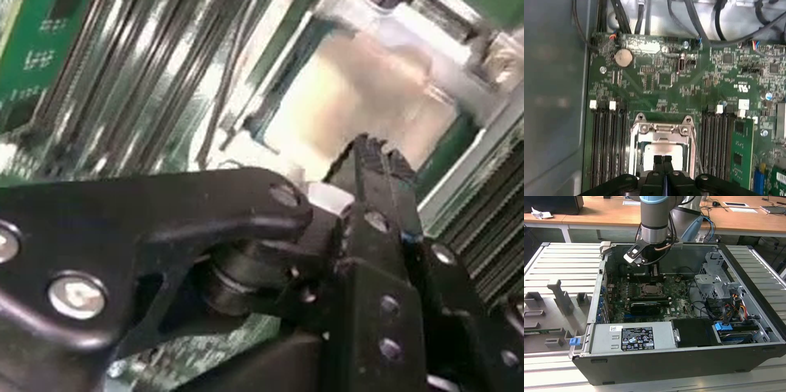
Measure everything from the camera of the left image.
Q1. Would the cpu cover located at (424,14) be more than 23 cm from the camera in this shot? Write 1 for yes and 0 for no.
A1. 0

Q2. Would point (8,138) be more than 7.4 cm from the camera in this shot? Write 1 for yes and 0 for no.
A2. 1

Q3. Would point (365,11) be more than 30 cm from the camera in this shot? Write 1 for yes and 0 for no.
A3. 0

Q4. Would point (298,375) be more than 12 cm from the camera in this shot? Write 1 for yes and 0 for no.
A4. 0

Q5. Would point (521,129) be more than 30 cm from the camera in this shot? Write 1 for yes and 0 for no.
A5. 0

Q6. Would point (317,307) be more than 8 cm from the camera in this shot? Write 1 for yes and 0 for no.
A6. 1

